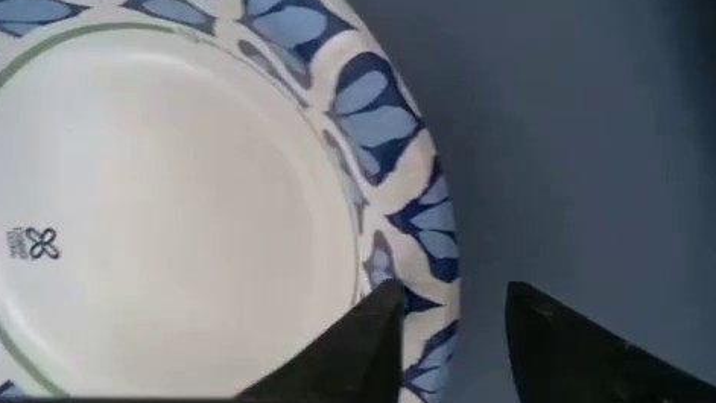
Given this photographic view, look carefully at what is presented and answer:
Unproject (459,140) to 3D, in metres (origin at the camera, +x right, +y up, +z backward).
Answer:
(0.030, 0.018, -0.141)

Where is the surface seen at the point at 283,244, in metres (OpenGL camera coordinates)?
(-0.021, -0.012, -0.142)

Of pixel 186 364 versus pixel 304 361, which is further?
pixel 186 364

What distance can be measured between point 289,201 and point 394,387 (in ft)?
0.22

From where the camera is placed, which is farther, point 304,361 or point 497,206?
point 497,206

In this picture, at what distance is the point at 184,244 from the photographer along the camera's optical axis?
0.493ft

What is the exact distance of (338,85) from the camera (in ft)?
0.34

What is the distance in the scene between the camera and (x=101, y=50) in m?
0.14

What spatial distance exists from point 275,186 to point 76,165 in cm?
5.8

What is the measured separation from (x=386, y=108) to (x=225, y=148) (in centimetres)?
5.8

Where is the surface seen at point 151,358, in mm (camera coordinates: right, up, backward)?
(-62, -47, -153)

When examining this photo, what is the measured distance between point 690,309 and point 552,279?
4.3 centimetres

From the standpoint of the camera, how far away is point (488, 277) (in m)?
0.15

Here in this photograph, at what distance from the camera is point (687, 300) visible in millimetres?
138

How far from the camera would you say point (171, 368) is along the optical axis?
0.15 meters

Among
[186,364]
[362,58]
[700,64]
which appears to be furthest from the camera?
[186,364]

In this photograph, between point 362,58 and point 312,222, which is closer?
point 362,58

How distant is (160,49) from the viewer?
0.13 metres

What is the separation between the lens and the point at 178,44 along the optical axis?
132 mm

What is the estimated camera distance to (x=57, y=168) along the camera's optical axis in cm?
15.0

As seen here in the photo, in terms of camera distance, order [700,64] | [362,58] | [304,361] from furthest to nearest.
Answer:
1. [700,64]
2. [362,58]
3. [304,361]

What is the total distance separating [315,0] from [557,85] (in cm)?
7.3

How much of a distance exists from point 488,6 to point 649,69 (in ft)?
0.16
